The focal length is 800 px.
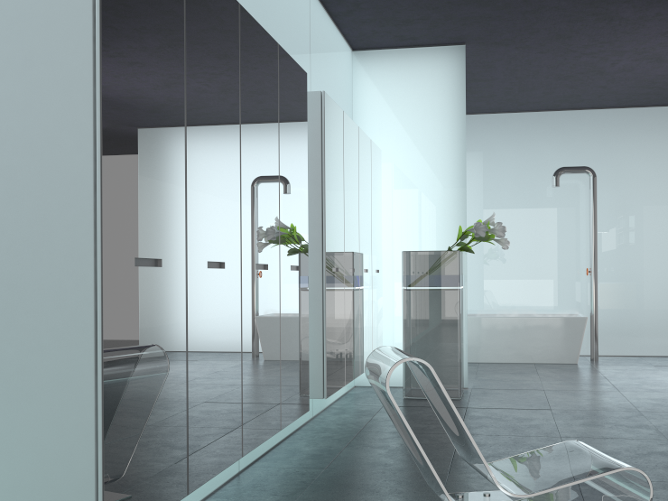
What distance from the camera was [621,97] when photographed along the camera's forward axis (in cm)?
1142

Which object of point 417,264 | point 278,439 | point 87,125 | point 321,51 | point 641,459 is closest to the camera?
point 87,125

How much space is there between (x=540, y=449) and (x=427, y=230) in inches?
188

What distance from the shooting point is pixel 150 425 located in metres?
2.88

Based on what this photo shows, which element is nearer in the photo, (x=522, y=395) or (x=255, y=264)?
(x=255, y=264)

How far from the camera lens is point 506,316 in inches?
451

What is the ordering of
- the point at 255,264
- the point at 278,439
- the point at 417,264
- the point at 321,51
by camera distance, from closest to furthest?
the point at 255,264 < the point at 278,439 < the point at 321,51 < the point at 417,264

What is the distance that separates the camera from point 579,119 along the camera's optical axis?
481 inches

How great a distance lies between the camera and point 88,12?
2599mm

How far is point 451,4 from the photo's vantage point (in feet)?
24.8

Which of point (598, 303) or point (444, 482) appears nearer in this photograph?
point (444, 482)

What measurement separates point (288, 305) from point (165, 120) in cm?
190

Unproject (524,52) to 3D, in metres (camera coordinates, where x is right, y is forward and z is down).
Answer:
(2.19, 9.17, -2.26)

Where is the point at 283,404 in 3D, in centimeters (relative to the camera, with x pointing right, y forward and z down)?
(-29, 461, 89)

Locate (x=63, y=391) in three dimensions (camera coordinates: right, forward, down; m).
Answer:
(-0.86, 2.58, 0.45)

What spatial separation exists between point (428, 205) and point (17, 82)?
6524 millimetres

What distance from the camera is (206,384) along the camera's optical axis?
3424 millimetres

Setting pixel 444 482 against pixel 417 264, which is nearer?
pixel 444 482

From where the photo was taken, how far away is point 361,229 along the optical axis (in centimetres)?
722

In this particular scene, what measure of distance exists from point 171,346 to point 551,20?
20.6 ft

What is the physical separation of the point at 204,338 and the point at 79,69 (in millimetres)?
1280

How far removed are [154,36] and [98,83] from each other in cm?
48

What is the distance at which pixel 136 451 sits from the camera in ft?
9.10
